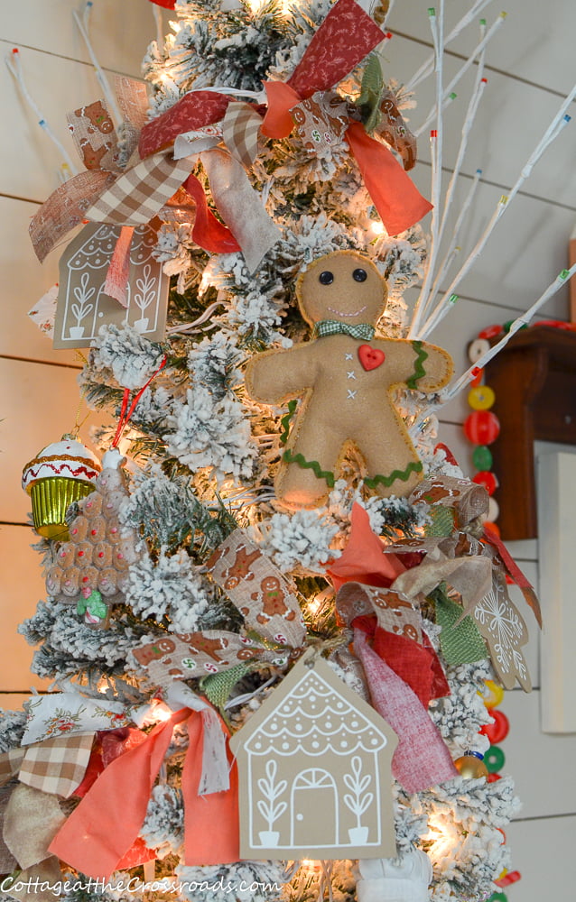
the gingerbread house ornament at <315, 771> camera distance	90 centimeters.
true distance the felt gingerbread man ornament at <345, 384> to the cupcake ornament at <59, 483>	26 centimeters.
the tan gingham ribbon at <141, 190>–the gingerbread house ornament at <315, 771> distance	48 centimeters.
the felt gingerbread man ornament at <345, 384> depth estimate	100 centimeters.
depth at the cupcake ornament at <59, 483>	105 centimeters.
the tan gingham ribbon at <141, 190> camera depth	101 centimeters.
